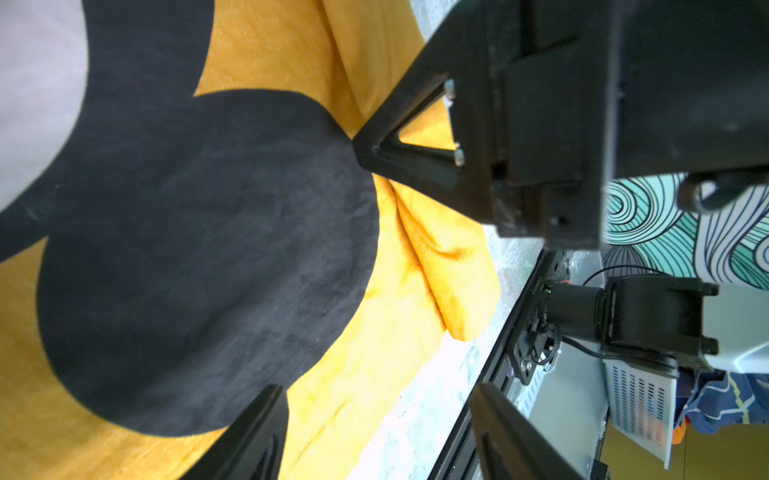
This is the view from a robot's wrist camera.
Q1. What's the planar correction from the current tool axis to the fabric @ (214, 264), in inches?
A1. left: 3.1; up: 0.9

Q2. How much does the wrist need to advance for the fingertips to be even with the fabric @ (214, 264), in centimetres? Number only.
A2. 4.5

